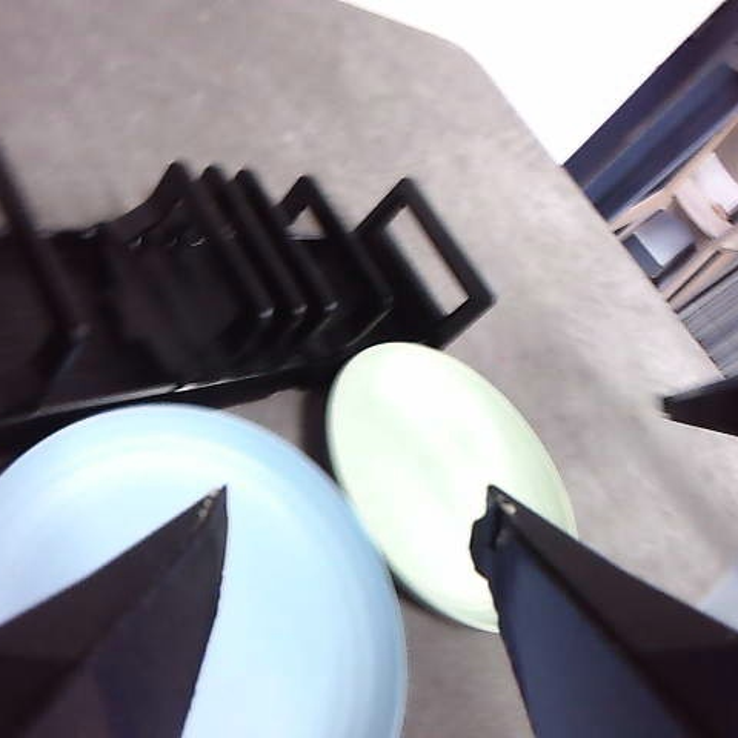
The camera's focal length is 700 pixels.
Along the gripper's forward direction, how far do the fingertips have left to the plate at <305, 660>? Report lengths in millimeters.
Approx. 153 millimeters.

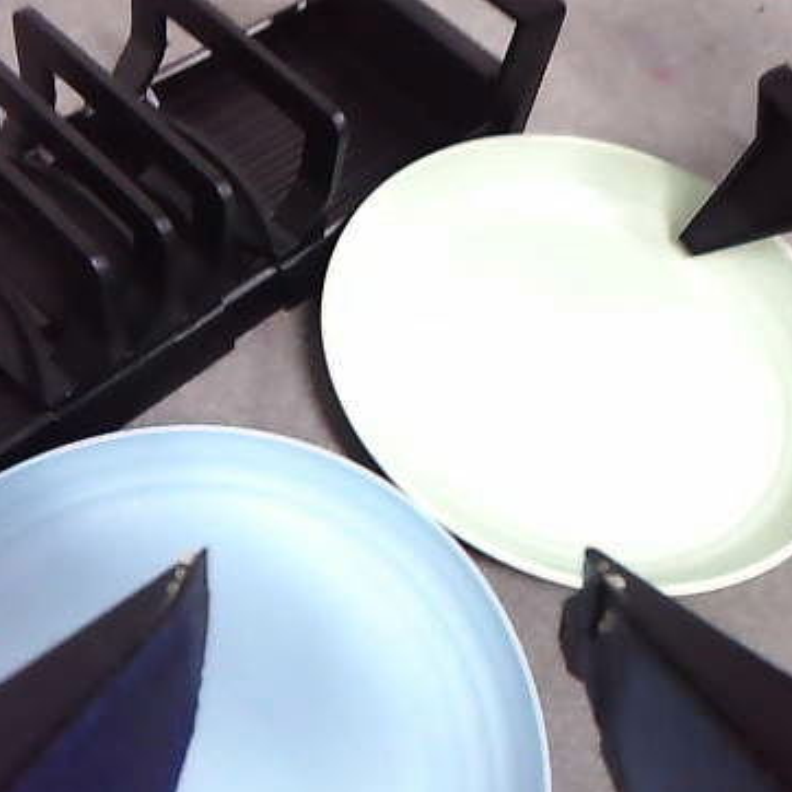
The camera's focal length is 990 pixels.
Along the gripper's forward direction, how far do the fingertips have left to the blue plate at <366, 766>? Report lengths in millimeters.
Approx. 128 millimeters.

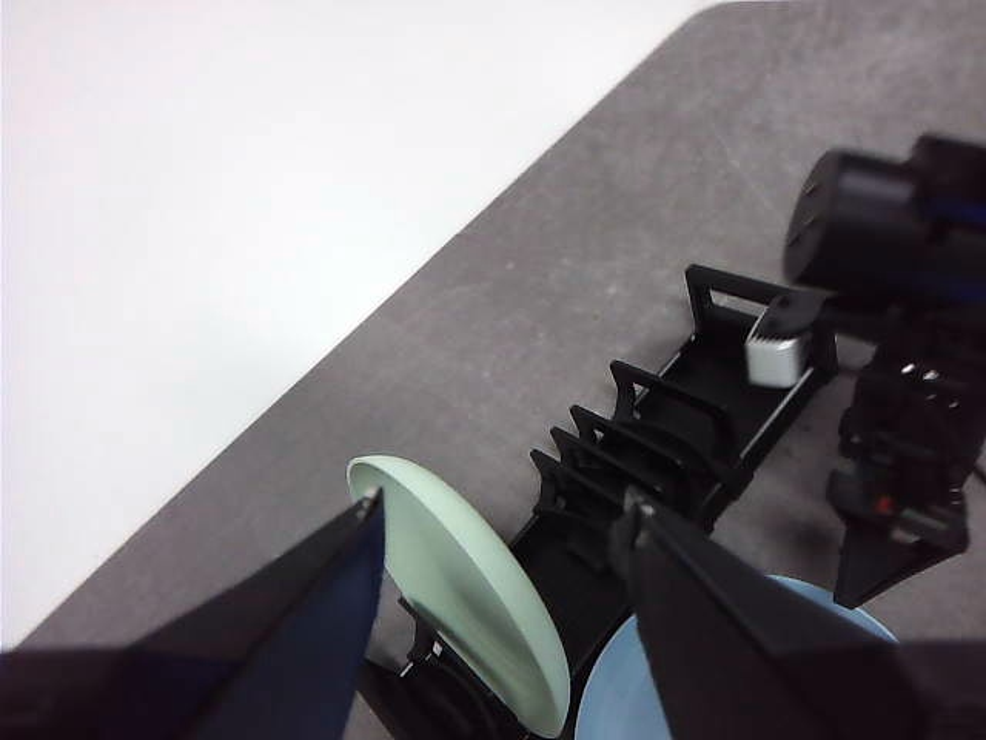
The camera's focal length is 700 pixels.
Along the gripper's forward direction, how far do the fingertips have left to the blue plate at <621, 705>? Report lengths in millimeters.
Approx. 238 millimeters.

